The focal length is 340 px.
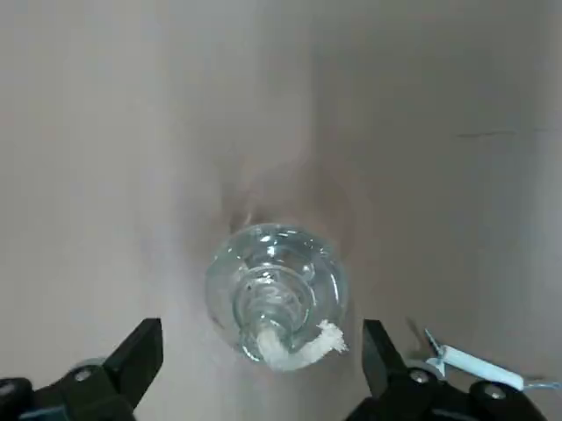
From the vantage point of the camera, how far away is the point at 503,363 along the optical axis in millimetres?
233

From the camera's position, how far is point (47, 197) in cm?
23.1

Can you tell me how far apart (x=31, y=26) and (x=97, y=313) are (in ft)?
0.634

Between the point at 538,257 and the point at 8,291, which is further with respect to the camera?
the point at 8,291

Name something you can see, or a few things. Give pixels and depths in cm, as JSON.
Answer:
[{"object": "lamp", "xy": [277, 293], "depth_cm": 18.5}]

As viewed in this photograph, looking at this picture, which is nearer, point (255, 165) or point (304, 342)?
point (304, 342)

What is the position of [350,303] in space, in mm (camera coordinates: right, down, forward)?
(46, 60, 231)

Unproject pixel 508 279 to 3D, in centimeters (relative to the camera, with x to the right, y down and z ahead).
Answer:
(15.0, 4.2, 22.3)

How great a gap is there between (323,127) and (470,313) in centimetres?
15.9

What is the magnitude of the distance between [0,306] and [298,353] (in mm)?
231

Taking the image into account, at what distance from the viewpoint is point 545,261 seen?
0.722 ft

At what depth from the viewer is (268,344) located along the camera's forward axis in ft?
0.506

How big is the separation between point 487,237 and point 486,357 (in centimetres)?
8.6

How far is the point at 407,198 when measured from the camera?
0.714ft

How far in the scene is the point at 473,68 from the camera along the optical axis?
0.665ft

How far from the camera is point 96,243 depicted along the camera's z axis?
234mm

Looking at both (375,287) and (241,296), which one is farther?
(375,287)

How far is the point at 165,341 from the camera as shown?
0.802 ft
